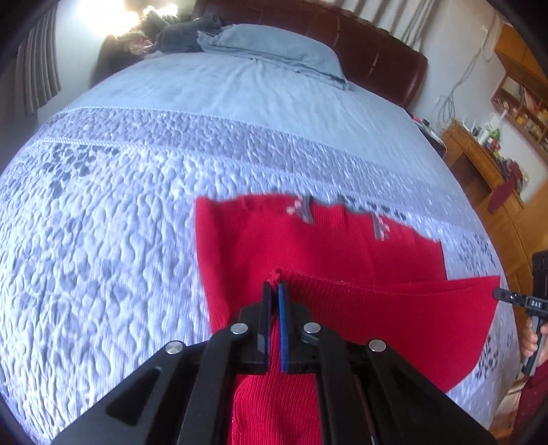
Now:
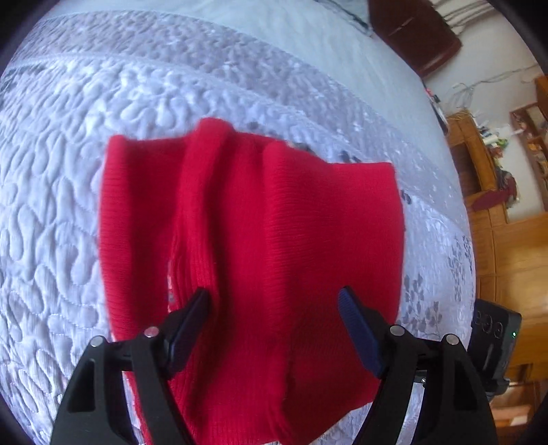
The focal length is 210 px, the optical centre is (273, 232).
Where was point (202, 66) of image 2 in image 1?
[233, 155]
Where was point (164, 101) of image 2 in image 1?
[218, 179]
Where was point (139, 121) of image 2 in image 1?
[207, 191]
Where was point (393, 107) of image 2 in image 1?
[378, 148]
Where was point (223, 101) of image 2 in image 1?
[253, 176]
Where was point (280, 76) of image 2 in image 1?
[284, 153]
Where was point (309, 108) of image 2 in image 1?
[307, 170]
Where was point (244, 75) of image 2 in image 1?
[260, 157]
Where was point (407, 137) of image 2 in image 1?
[395, 169]
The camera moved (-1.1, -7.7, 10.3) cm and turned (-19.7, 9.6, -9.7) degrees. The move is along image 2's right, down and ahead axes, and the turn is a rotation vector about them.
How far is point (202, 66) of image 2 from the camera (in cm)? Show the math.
Match in image 1: (233, 155)
Lens distortion: too large to triangulate
Depth ≈ 16.9 cm
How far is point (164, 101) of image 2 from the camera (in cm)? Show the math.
Match in image 1: (218, 179)
Lens distortion: too large to triangulate
Depth ≈ 14.3 cm
